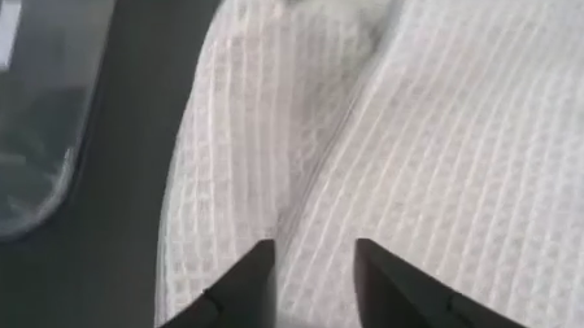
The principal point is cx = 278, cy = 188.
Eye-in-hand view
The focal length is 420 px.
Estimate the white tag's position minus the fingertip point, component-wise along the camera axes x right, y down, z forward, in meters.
(-0.155, -0.120, 0.115)
